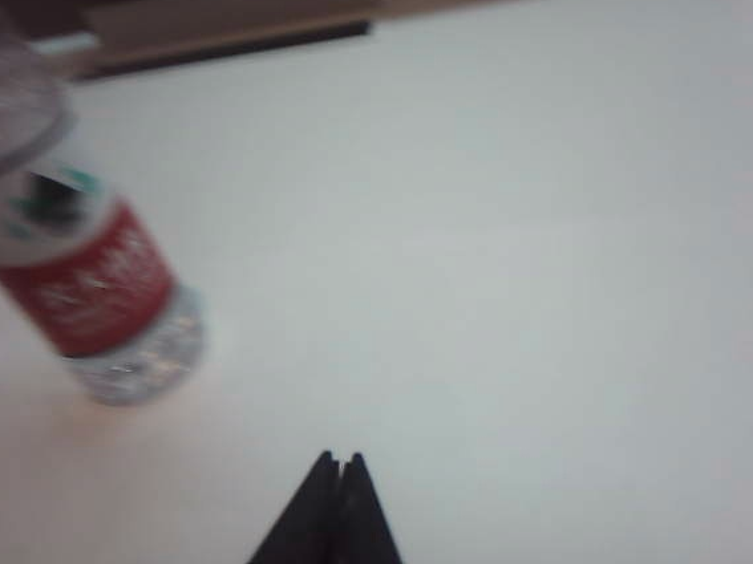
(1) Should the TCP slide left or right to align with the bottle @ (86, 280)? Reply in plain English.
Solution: Left, judging by the image.
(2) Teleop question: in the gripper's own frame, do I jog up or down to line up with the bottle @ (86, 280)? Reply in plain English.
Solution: Shift down.
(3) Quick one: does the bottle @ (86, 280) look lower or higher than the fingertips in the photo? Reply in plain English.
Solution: The bottle @ (86, 280) is higher in the photo.
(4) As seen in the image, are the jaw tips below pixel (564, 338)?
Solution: Yes.
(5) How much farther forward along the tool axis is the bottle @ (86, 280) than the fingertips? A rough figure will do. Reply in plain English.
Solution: Approx. 0.14 m.
